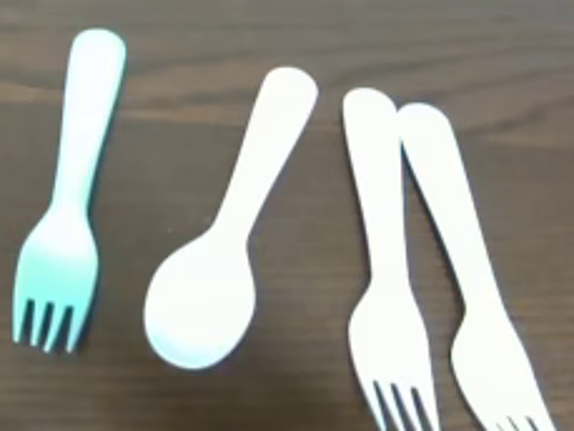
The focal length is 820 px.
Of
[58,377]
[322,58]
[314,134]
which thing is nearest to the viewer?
[58,377]

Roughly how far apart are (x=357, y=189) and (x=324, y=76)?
0.07 meters

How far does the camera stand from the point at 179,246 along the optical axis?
11.08 inches

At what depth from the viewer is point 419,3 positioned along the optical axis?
1.397ft

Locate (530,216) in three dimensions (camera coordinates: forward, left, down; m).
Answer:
(0.344, -0.090, 0.001)

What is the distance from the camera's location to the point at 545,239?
1.109 ft

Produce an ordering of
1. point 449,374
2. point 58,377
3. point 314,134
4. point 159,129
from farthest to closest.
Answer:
point 314,134, point 159,129, point 449,374, point 58,377

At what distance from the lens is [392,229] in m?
0.31

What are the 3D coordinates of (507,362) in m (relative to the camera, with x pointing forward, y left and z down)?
(0.290, -0.069, 0.048)

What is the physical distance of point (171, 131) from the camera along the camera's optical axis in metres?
0.32

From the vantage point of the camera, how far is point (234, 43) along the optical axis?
0.36 metres

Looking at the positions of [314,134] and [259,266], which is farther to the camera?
[314,134]

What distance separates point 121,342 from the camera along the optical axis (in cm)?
25.0

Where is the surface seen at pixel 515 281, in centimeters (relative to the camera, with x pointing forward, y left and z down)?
(31.9, -7.8, 2.4)

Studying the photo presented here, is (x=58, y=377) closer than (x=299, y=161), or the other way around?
(x=58, y=377)

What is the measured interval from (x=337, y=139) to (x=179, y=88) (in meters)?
0.07

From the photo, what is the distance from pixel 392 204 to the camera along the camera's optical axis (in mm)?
322

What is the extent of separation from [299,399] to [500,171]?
148 mm

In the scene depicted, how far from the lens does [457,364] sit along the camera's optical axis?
0.930 feet

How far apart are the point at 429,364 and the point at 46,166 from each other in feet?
0.48

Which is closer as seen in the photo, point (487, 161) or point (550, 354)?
point (550, 354)

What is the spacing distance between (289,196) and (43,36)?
0.405ft

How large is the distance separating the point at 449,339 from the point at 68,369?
0.13 meters
